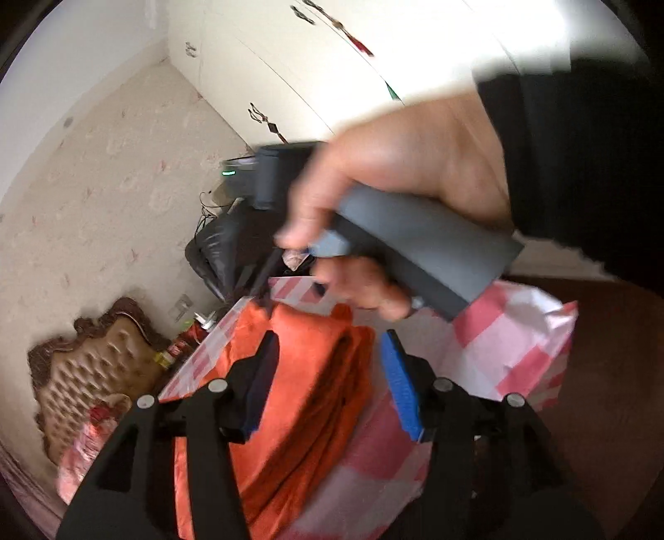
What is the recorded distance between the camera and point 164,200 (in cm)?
137.7

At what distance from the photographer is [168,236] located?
139.8cm

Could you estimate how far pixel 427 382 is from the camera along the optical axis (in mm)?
80

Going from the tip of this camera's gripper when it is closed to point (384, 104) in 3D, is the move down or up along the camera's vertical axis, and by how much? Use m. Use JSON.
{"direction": "up", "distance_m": 0.608}

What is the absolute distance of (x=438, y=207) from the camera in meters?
0.095

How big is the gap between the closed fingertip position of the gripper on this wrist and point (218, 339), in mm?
461

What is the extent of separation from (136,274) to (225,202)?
0.763 meters

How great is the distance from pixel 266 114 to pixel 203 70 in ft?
2.086

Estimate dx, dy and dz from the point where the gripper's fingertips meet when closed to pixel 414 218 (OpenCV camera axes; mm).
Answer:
(34, -57, -32)

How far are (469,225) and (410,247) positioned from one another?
2.6 cm

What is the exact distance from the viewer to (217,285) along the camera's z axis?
128.6cm

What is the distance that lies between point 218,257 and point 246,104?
0.881 meters

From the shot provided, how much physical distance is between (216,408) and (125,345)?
1719 millimetres

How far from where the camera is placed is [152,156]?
1.309 metres

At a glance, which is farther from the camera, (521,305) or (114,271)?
(114,271)

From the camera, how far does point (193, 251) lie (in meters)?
1.292

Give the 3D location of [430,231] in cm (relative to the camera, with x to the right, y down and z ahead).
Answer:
(3.9, -1.7, 9.5)

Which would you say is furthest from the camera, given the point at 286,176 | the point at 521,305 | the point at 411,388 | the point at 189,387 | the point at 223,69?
the point at 223,69

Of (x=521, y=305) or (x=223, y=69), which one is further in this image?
(x=223, y=69)

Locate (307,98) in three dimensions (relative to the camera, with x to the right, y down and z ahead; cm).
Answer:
(-10.1, -73.8, 89.7)

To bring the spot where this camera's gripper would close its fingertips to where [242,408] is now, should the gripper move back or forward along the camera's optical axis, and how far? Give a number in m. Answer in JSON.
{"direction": "back", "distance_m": 0.063}

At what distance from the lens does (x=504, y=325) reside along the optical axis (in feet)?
0.608

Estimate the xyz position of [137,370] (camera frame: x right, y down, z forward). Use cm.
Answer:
(-122.4, 60.9, 119.5)

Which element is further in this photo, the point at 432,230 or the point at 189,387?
the point at 189,387

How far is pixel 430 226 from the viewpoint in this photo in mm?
95

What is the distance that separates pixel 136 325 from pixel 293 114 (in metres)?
1.506

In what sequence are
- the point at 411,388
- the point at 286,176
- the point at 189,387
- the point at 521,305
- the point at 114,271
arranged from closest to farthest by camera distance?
the point at 411,388
the point at 286,176
the point at 521,305
the point at 189,387
the point at 114,271
